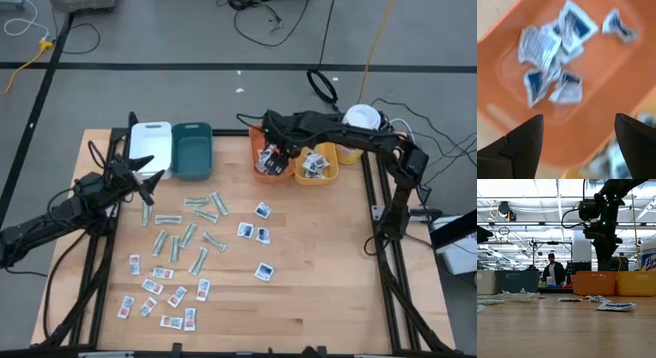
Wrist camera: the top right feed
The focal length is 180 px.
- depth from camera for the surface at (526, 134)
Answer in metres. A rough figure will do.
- 0.07 metres
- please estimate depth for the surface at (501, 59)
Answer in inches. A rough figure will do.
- 8 inches
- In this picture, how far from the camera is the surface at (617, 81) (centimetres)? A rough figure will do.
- 21 centimetres
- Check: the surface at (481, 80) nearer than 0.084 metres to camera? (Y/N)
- N
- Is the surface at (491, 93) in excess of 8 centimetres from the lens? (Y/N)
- Y
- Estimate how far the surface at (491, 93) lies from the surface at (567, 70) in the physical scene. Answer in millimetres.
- 89 millimetres
